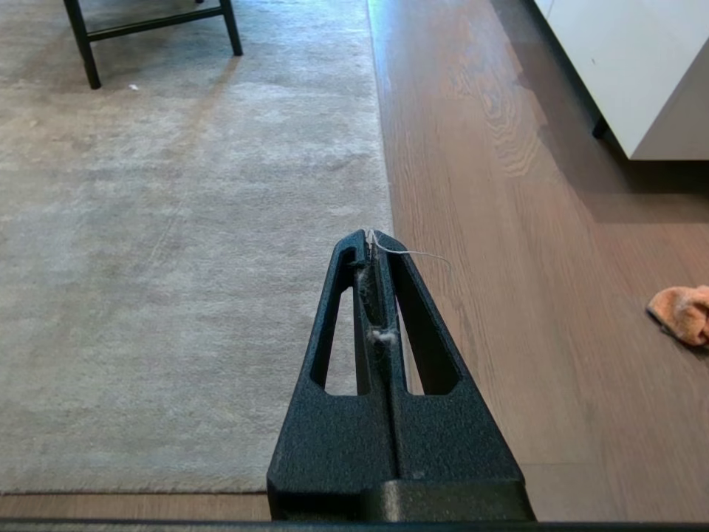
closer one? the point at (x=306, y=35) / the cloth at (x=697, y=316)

The cloth at (x=697, y=316).

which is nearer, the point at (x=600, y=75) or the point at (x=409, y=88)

The point at (x=600, y=75).

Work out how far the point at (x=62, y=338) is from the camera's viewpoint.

31.0 in.

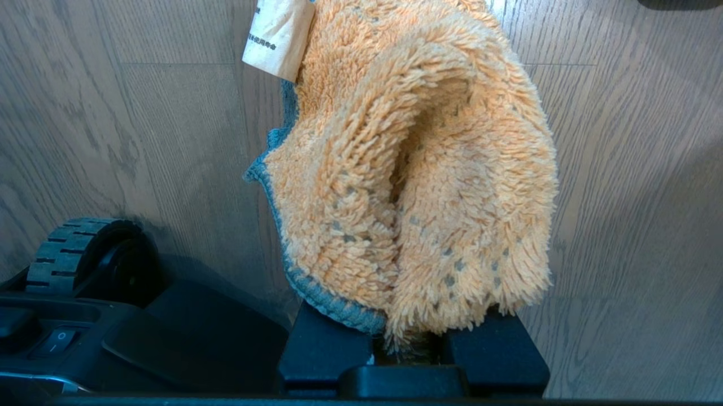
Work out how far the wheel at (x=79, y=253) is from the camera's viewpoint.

15.0 in.

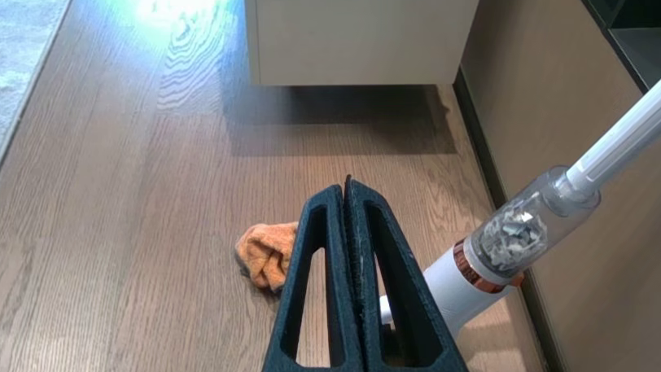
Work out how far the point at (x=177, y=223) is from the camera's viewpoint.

34.8 in.

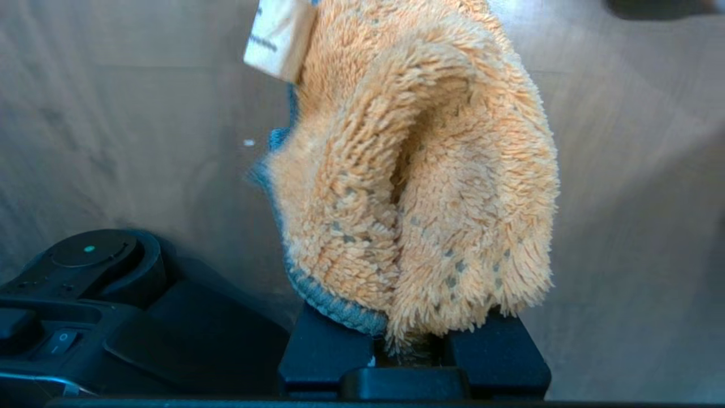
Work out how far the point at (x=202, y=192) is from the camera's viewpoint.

18.4 in.

